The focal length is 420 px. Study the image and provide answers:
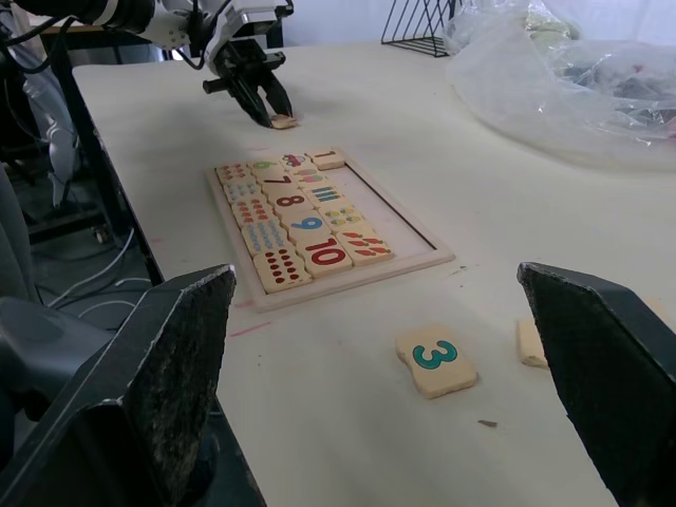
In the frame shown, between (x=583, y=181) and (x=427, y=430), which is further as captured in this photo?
(x=583, y=181)

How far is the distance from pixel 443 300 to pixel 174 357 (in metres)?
0.189

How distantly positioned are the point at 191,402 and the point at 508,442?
5.56 inches

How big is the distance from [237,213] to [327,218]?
6.7 cm

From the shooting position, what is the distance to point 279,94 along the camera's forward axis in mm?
478

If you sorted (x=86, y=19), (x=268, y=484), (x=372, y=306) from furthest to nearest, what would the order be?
1. (x=86, y=19)
2. (x=372, y=306)
3. (x=268, y=484)

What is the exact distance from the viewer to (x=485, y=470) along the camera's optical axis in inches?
6.14

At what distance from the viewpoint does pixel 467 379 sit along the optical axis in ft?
0.607

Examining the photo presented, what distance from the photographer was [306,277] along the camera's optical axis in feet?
0.795

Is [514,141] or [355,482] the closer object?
[355,482]

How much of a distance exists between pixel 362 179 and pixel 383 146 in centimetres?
7.9

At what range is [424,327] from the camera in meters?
0.215

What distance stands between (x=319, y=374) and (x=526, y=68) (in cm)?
40.7

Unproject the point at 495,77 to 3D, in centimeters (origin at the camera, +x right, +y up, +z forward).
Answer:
(18.0, 20.0, 47.0)

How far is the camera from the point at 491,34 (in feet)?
1.545

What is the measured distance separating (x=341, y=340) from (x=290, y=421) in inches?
1.99

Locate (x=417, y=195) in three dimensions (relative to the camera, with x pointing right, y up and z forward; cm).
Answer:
(6.4, 4.5, 33.5)

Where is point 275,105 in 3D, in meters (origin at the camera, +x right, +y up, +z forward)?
(-0.074, 0.171, 0.480)

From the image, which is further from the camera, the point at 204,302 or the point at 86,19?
the point at 86,19

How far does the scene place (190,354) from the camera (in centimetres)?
7.3

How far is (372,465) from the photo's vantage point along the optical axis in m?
0.158

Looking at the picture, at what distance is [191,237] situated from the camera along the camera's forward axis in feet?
0.949

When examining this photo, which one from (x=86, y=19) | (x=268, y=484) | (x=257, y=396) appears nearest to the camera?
(x=268, y=484)
